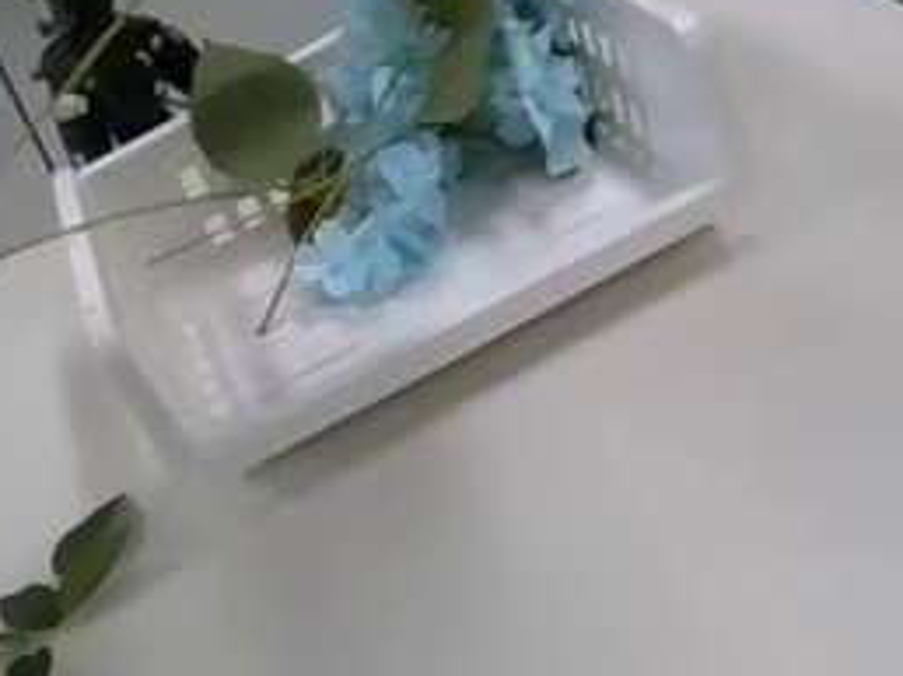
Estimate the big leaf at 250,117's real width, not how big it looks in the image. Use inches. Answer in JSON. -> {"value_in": 3.5}
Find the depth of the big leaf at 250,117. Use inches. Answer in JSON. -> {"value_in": 36.5}
